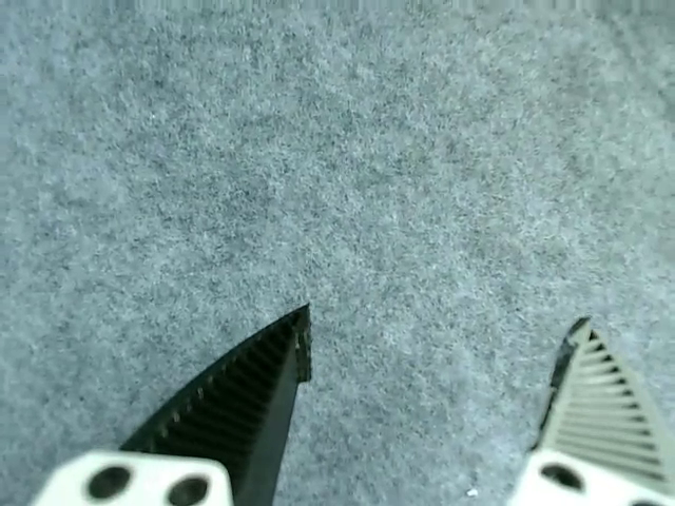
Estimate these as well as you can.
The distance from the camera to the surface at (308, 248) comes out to 15.4cm.
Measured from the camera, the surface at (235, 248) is 15.3cm away.
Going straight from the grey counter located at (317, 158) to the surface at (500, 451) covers 11.1cm.
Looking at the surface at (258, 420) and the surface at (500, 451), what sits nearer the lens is the surface at (258, 420).
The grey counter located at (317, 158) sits 15.3cm from the camera.
